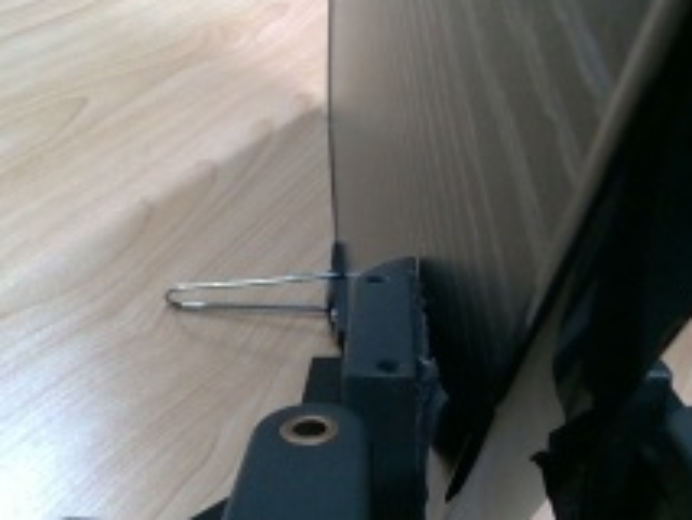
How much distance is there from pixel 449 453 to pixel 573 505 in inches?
0.77

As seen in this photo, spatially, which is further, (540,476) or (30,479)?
(30,479)

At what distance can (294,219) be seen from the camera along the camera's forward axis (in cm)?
34.8

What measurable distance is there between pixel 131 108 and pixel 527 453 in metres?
0.315

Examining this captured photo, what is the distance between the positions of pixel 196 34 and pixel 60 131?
4.41 inches

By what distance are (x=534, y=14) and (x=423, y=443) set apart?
0.053m

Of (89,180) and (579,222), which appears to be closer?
(579,222)

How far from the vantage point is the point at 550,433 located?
0.254 ft

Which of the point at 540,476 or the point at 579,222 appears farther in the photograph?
the point at 540,476

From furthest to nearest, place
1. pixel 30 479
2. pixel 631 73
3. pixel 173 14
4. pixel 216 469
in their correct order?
pixel 173 14, pixel 216 469, pixel 30 479, pixel 631 73

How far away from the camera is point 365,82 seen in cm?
23.3

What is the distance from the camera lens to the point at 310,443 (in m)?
0.074

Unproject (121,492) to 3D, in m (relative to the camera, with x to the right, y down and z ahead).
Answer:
(-0.077, 0.080, 0.243)

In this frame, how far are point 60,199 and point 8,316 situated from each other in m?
0.061

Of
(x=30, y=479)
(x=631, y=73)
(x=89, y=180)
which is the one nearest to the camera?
(x=631, y=73)

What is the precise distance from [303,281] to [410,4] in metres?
0.184

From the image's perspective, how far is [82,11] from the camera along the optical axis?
386mm

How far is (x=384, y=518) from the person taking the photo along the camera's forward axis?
8.4 centimetres

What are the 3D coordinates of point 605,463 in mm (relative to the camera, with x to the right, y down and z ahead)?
(29, 23, 76)

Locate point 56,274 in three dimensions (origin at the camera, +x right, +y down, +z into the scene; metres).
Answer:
(-0.113, 0.006, 0.286)

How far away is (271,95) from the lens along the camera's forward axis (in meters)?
0.398

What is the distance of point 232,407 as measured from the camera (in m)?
0.276

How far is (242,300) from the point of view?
0.309 metres
